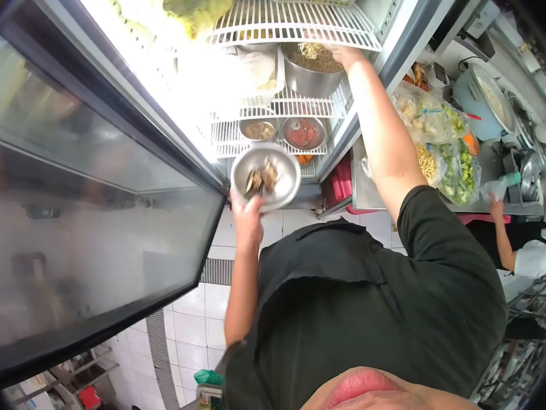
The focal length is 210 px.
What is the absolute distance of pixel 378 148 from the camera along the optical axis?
13.08 inches

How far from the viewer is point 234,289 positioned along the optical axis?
43.3 centimetres

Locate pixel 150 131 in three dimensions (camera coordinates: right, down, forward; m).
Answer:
(-0.250, -0.155, 0.361)

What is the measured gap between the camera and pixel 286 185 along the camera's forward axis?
490 mm

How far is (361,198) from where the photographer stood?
70.5cm

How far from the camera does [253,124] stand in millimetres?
765

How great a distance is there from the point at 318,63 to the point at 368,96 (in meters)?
0.262

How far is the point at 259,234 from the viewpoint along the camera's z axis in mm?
467

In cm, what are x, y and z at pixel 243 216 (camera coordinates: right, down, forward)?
(-6.1, 2.4, 44.0)

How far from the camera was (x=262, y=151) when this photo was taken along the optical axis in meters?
0.472

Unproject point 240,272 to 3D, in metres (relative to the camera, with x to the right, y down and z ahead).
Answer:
(-0.070, 0.144, 0.433)

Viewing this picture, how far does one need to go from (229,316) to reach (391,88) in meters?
0.599

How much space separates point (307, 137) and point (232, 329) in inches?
26.28

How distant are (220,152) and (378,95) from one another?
0.602 meters

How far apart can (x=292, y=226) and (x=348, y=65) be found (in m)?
1.311

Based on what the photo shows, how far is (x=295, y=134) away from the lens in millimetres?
749

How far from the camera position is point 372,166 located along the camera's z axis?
1.164 ft

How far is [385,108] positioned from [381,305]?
0.309 metres
